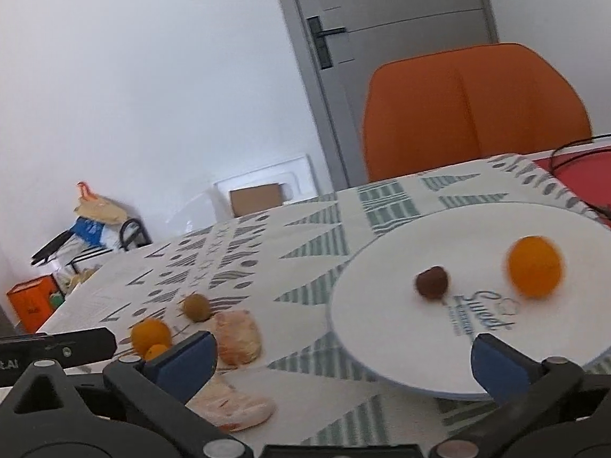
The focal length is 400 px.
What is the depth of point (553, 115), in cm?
69.4
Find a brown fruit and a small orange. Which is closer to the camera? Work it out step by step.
Brown fruit: at (432, 283), depth ≈ 27.9 cm
Small orange: at (533, 264), depth ≈ 23.8 cm
Compare the depths: 23.8 < 27.9
Closer: small orange
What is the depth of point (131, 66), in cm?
155.3
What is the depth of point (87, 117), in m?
1.64
